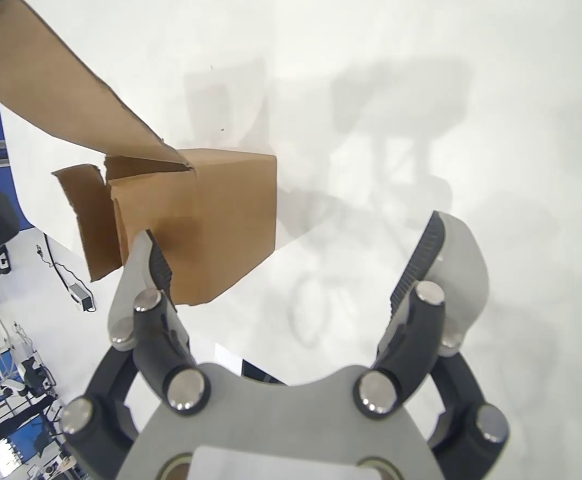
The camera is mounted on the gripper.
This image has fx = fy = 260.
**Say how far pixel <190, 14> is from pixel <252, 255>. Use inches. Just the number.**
7.6

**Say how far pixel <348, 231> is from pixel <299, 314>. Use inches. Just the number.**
3.4

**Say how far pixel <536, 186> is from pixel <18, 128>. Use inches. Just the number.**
26.0

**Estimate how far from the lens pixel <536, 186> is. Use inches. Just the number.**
5.0

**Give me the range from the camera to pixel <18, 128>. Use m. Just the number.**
0.374

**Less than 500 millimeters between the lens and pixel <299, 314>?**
yes

